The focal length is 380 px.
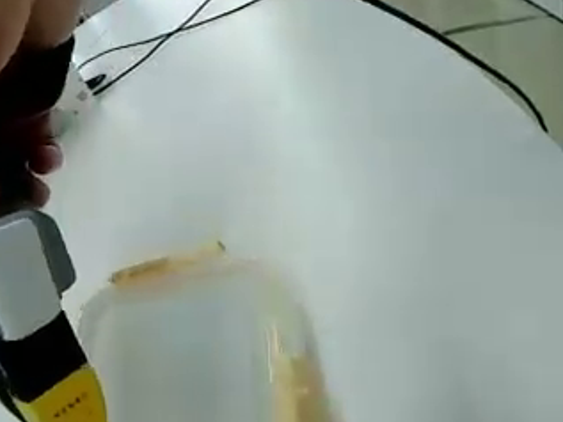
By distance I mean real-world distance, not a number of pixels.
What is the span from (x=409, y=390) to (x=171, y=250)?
0.194 meters

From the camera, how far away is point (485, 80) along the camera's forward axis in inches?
11.40

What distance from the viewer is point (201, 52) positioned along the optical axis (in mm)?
514

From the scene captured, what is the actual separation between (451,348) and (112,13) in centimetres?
150.2

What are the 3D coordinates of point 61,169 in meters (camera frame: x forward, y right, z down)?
(0.448, -0.295, -0.066)

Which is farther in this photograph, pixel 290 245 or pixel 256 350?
pixel 290 245

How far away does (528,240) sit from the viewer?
0.189 metres

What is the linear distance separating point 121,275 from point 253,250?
0.360ft

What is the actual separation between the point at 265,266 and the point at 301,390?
8.4 centimetres

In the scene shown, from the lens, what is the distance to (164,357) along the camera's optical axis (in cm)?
21.7

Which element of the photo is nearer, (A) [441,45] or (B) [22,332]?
(B) [22,332]

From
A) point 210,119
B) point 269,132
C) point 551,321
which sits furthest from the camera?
point 210,119

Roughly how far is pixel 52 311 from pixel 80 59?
100.0 cm

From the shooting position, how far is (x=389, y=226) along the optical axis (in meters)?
0.227

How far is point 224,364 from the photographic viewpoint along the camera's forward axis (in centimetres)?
20.2

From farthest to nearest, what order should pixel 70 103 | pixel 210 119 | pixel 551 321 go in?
pixel 70 103 → pixel 210 119 → pixel 551 321

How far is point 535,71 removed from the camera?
1575mm

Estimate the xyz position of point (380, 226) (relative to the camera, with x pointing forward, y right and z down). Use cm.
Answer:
(22.9, 6.2, 0.8)

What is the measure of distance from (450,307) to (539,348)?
5.6 cm

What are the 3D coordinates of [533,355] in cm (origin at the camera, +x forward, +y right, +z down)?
(15.0, 13.1, 6.7)

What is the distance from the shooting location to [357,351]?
18.4 centimetres

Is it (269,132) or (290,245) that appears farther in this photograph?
(269,132)

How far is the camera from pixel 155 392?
0.203m
